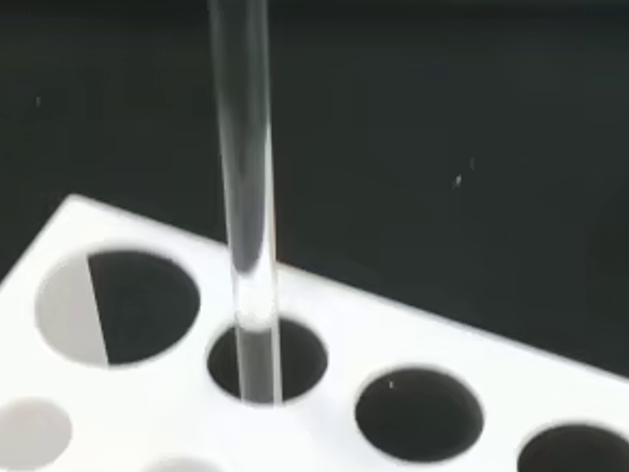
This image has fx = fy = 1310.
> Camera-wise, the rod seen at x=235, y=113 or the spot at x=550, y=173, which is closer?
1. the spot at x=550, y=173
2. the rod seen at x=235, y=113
2
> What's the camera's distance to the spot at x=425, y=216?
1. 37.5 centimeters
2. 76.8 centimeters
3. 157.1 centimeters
1
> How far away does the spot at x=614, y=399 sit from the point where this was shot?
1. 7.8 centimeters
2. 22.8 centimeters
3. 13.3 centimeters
2
